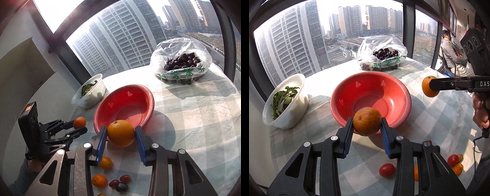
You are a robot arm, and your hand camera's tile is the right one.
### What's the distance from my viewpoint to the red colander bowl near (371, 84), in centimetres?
29.6

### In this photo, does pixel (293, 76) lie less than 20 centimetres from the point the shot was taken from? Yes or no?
no

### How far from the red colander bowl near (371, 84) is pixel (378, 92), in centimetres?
3.4

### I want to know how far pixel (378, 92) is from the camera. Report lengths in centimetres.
29.8

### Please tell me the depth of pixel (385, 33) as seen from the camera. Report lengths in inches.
23.3

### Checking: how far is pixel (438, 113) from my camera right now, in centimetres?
22.4

